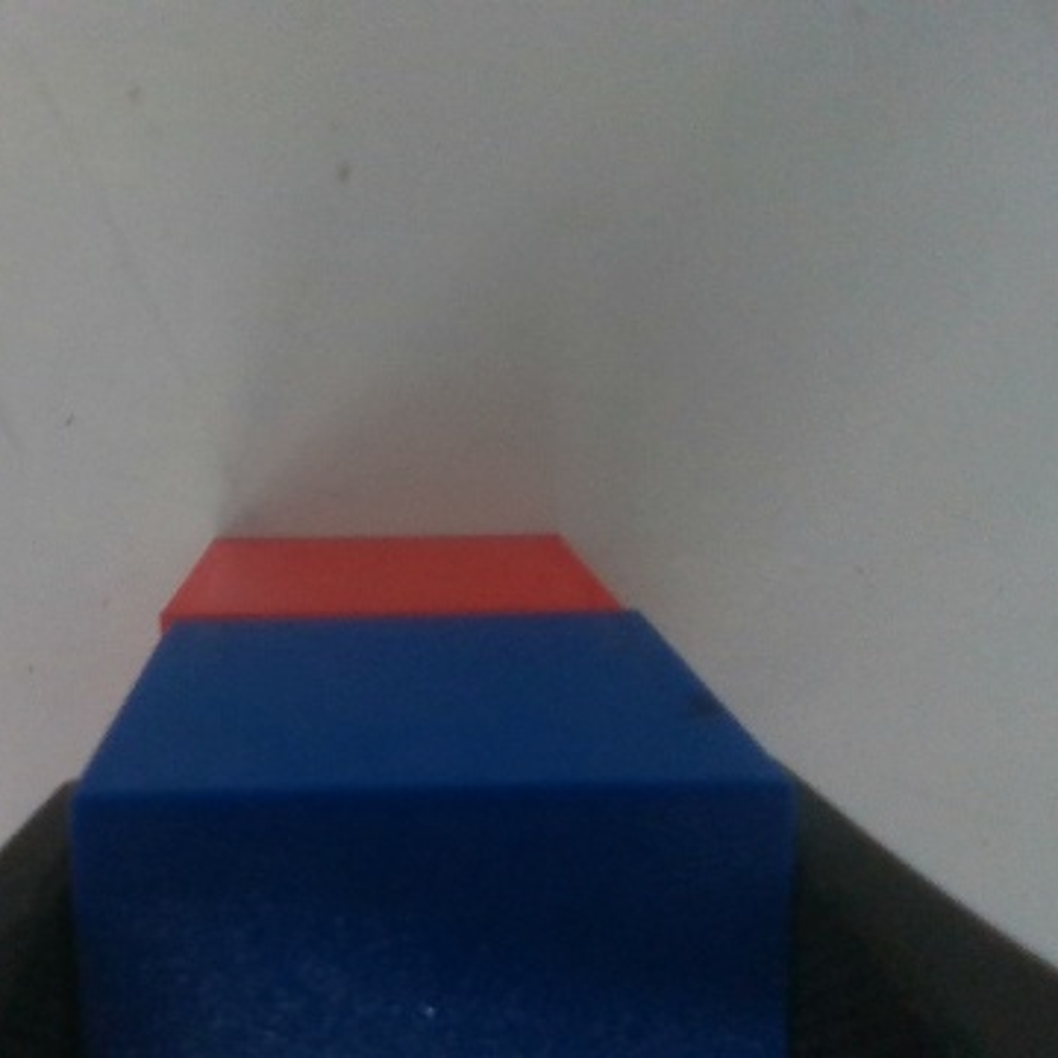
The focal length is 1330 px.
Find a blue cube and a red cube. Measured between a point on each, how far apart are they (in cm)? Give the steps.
Blue cube: pixel (427, 853), depth ≈ 9.8 cm
Red cube: pixel (380, 577), depth ≈ 16.8 cm
Offset across the image ≈ 1.8 cm
Depth offset = 16.8 - 9.8 = 7.0 cm
Distance = √(offset across the image² + depth offset²) = √(1.8² + 7.0²) = 7.2 cm
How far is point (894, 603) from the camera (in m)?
0.195
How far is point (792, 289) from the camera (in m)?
0.190
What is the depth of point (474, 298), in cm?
18.9
